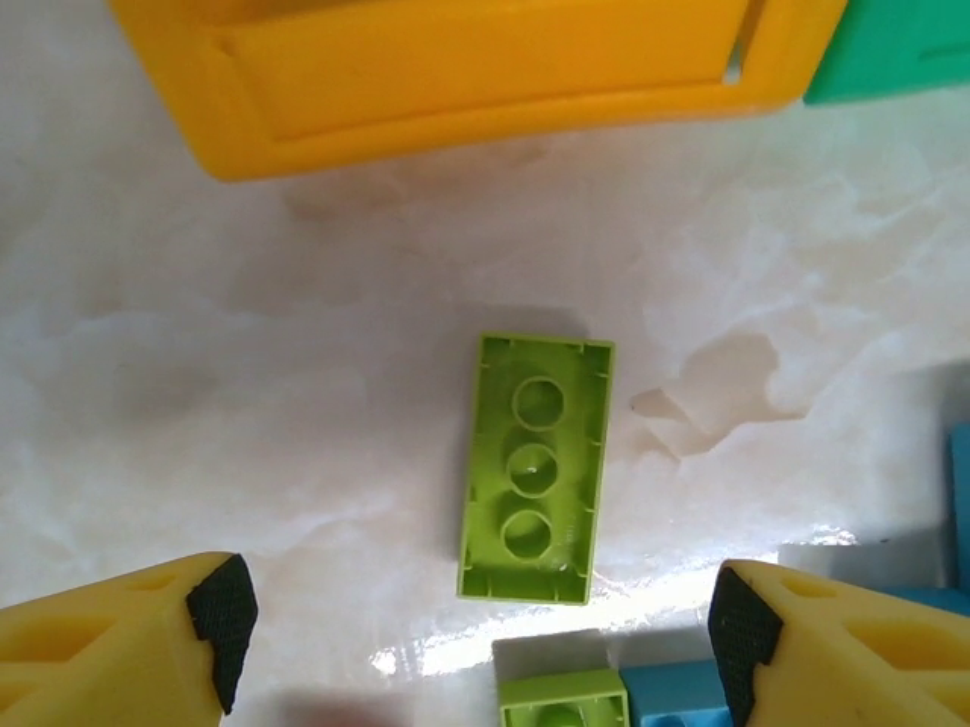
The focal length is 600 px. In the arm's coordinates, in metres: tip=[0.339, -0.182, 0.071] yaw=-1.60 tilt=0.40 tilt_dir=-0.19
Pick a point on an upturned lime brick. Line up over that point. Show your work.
Upturned lime brick: at (535, 467)
Spot straight below the gripper: (464, 491)
Gap right in the picture ≈ 0.018 m
Gap up in the picture ≈ 0.006 m
Picture right, in the arm's axes = (cos(yaw), sin(yaw)) = (cos(-1.60), sin(-1.60)) = (-0.029, -1.000)
Picture up, in the arm's axes = (-sin(yaw), cos(yaw)) = (1.000, -0.029)
Move = gap right * picture right + gap up * picture up = 0.018 * (-0.029, -1.000) + 0.006 * (1.000, -0.029) = (0.005, -0.018) m
Goal = tip + move = (0.339, -0.182) + (0.005, -0.018) = (0.344, -0.200) m
Distance to move = sqrt(0.005^2 + (-0.018)^2) = 0.019 m
Lined up before moving (within 0.02 m)? 0.019 < 0.02, so yes
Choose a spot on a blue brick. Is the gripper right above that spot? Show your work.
Blue brick: at (675, 700)
Spot straight below the gripper: (464, 491)
Gap right in the picture ≈ 0.051 m
Gap up in the picture ≈ -0.050 m
Picture right, in the arm's axes = (cos(yaw), sin(yaw)) = (cos(-1.60), sin(-1.60)) = (-0.029, -1.000)
Picture up, in the arm's axes = (-sin(yaw), cos(yaw)) = (1.000, -0.029)
Move = gap right * picture right + gap up * picture up = 0.051 * (-0.029, -1.000) + (-0.050) * (1.000, -0.029) = (-0.051, -0.050) m
Goal = tip + move = (0.339, -0.182) + (-0.051, -0.050) = (0.288, -0.232) m
Distance to move = sqrt((-0.051)^2 + (-0.050)^2) = 0.071 m
Lined up (within 0.02 m)? 0.071 >= 0.02, so no
